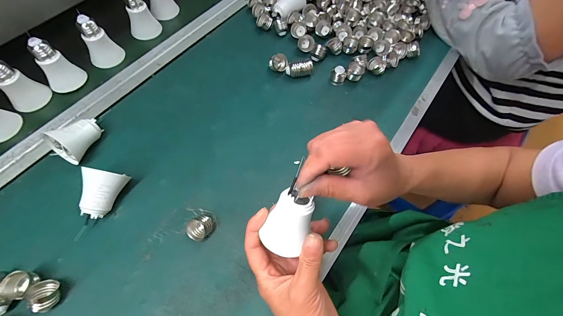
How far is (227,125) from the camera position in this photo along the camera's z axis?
39.5cm

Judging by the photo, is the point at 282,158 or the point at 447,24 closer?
the point at 282,158

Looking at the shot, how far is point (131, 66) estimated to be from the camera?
0.423m

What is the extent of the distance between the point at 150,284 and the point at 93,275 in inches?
2.57

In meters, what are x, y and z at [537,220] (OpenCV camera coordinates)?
(0.202, 0.050, 0.205)

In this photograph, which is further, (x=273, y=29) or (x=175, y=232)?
(x=273, y=29)

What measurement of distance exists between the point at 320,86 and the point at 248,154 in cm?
17.2

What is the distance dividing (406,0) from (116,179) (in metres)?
0.586

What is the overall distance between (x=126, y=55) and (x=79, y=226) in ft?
0.966

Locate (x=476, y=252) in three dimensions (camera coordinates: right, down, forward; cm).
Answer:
(16.0, 7.8, 21.3)

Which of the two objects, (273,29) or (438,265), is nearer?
(438,265)

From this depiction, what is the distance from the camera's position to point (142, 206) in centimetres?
33.2

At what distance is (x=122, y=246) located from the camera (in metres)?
0.310

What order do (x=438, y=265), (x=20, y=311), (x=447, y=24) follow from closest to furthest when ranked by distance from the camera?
(x=438, y=265)
(x=20, y=311)
(x=447, y=24)

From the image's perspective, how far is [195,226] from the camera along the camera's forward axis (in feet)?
1.026

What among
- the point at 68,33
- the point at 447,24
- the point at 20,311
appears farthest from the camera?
the point at 447,24

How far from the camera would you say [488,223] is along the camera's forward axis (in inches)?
9.06

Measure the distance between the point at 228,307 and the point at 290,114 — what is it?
0.892 feet

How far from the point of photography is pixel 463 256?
0.714ft

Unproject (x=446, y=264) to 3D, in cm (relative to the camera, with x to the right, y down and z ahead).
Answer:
(14.2, 9.2, 22.3)

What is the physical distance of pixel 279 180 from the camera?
35.4cm

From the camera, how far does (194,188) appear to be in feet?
1.129

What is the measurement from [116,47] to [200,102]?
180 millimetres
